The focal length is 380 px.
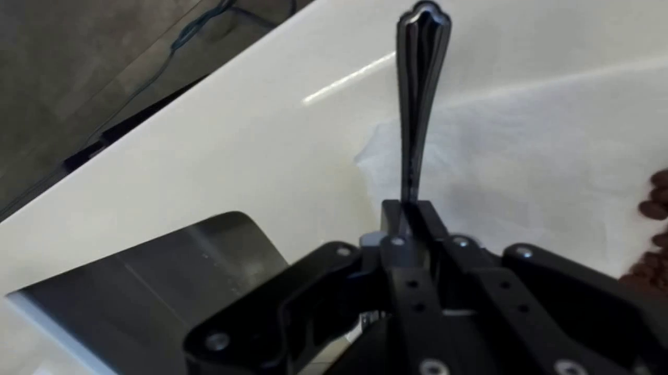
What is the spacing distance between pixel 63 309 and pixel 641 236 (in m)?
0.78

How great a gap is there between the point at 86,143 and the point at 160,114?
187.4 cm

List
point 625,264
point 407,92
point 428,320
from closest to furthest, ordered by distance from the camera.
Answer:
1. point 428,320
2. point 407,92
3. point 625,264

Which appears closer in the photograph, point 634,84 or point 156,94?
point 634,84

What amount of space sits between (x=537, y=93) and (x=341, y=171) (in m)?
0.11

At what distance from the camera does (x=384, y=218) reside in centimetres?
15.7

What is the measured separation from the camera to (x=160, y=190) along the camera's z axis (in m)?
0.30

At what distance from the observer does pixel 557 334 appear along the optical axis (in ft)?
0.25

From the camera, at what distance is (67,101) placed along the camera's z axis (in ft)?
5.50

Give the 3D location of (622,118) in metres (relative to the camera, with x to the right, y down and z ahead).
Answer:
(0.125, -0.031, 0.168)

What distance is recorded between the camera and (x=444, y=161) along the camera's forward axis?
8.28 inches

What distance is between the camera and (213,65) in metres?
1.37

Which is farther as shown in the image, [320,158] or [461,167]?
[320,158]

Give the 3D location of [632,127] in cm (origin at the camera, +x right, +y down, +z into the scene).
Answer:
(13.0, -2.7, 16.9)

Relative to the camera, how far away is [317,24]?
0.19 metres

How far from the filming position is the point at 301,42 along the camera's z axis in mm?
200

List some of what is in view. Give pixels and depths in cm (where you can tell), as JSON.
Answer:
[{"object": "napkin", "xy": [516, 167], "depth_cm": 19.8}, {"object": "spoon", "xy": [417, 104], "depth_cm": 14.7}, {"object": "beans", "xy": [660, 239]}]

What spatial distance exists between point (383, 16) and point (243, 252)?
21.9 centimetres
